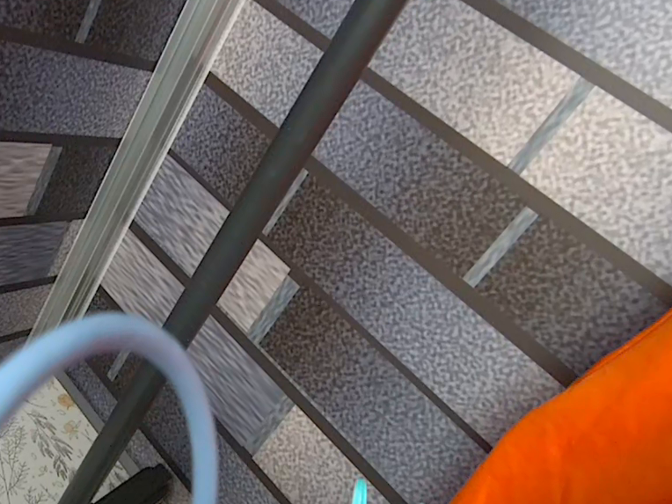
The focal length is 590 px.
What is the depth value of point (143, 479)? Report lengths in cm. 59.1 cm
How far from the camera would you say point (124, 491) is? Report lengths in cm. 56.1 cm
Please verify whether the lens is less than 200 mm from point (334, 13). No
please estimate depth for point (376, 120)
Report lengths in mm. 542 mm
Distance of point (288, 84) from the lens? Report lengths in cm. 56.7 cm
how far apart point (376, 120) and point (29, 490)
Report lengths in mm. 466 mm
